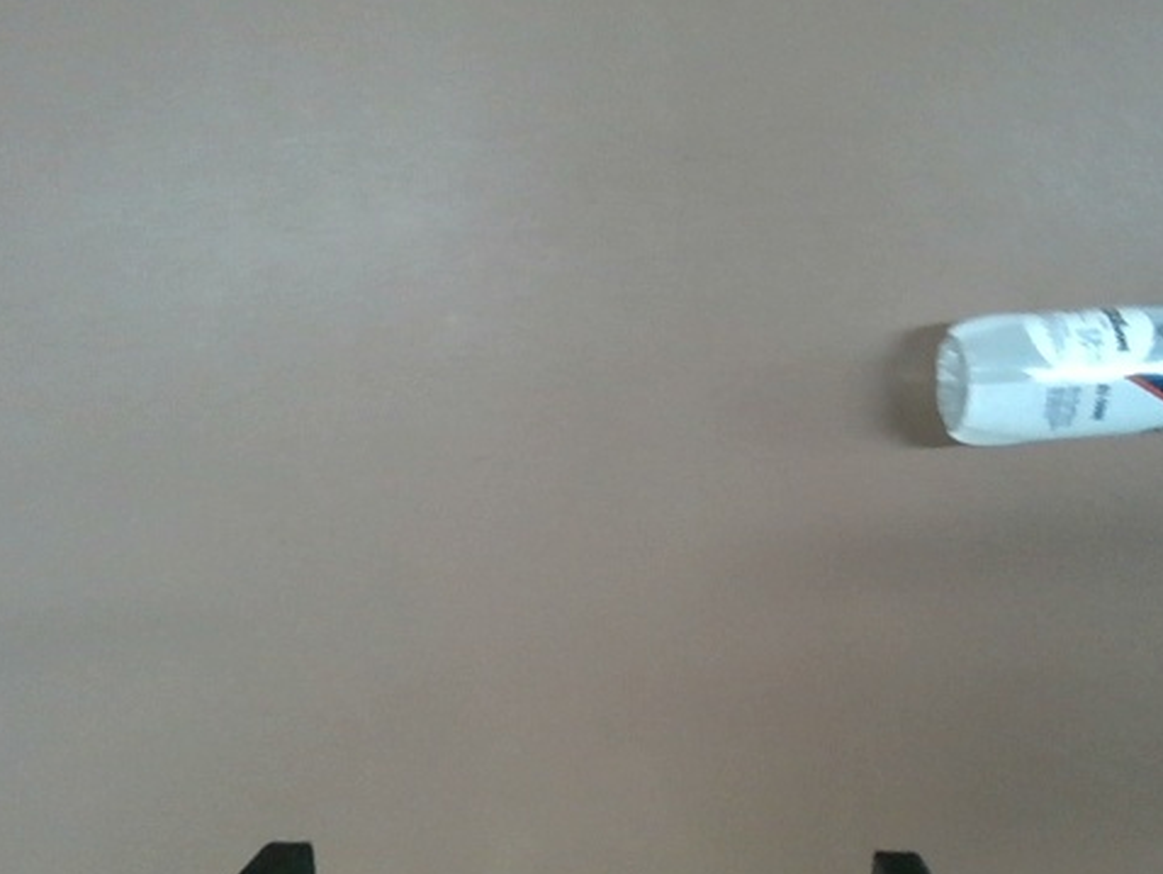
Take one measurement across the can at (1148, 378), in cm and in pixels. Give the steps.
Physical span: about 6.8 cm
Opposite edges: (1143, 307), (1152, 428)
Span in pixels = sqrt((1152 - 1143)^2 + (428 - 307)^2) = 121 px
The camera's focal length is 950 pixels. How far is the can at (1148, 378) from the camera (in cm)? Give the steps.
Distance = focal length * physical span / span in pixels = 950 * 6.8 / 121 = 53.4 cm
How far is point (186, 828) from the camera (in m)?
0.664
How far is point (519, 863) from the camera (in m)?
0.674
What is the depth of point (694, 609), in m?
0.624
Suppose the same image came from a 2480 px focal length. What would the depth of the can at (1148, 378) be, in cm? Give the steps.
Distance = focal length * physical span / span in pixels = 2480 * 6.8 / 121 = 139.4 cm
